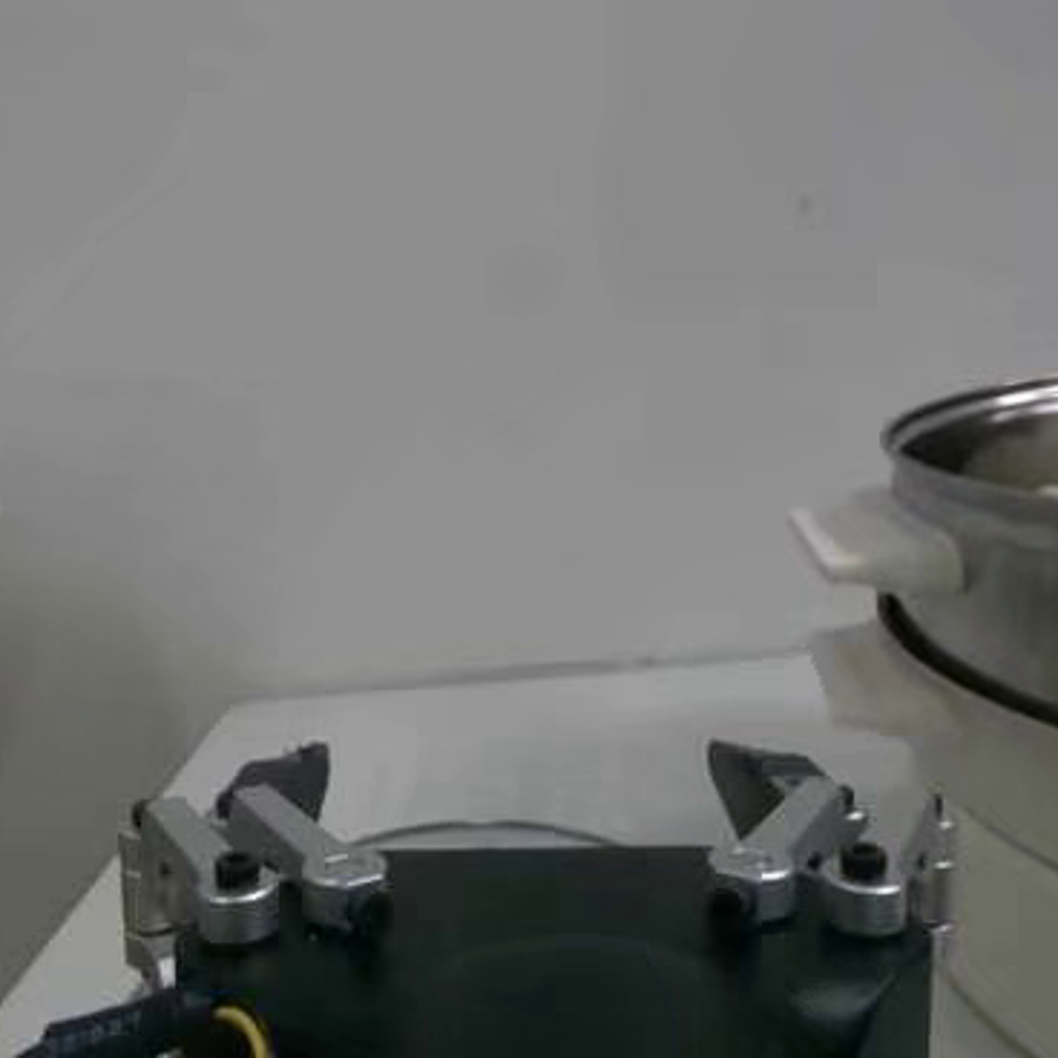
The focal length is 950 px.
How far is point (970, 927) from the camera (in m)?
0.358
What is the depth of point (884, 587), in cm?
33.0
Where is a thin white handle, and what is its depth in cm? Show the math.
Location: (875, 544)
Opposite edges: (800, 541), (953, 541)
Size in the image = 953 - 800 = 153 px
Physical size ≈ 5.3 cm
Distance from the camera = focal length * physical size / size in the image = 950 * 5.3 / 153 = 32.9 cm
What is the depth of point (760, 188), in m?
0.635
